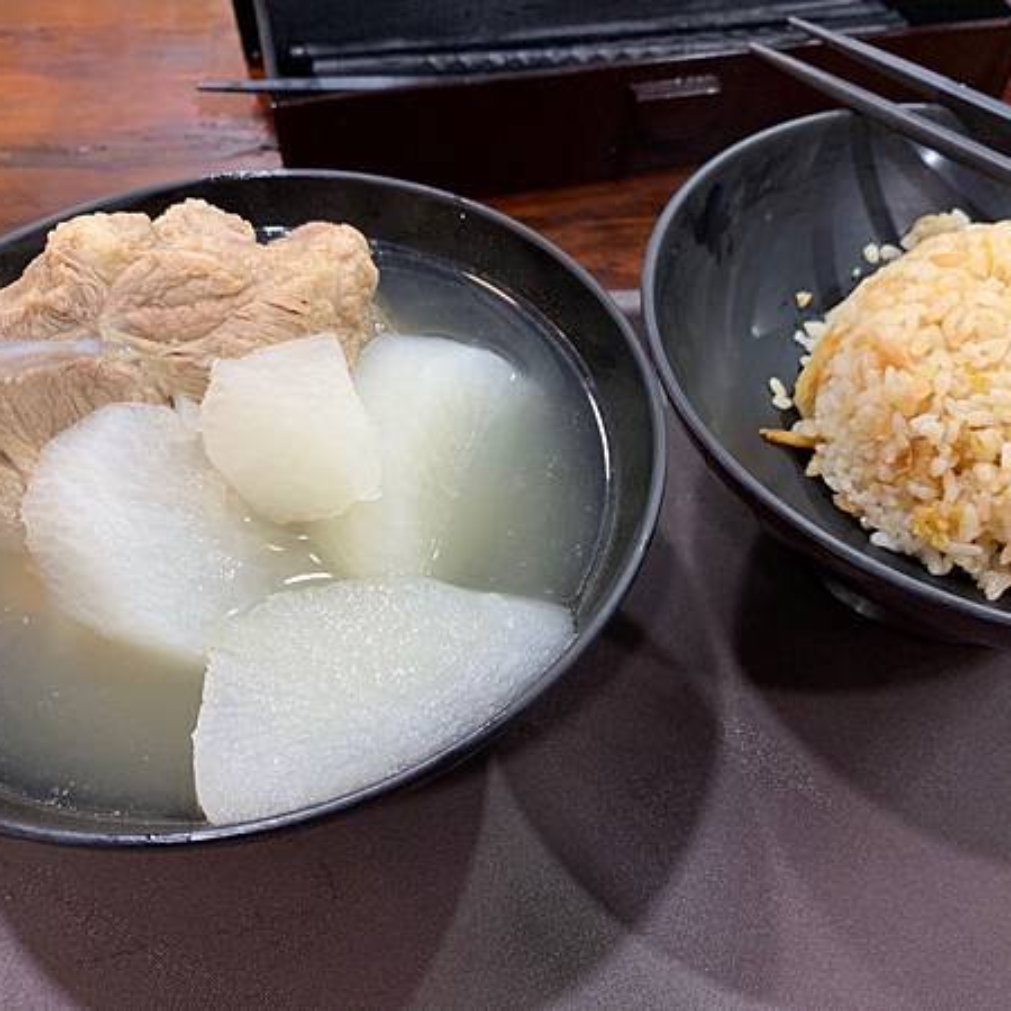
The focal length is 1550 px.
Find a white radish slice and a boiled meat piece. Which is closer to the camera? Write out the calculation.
White radish slice: pixel (356, 686), depth ≈ 28.2 cm
Boiled meat piece: pixel (241, 302), depth ≈ 31.8 cm
Comparison: 28.2 < 31.8
Answer: white radish slice
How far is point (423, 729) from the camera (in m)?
0.28
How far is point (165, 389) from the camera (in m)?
0.31
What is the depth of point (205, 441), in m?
0.30
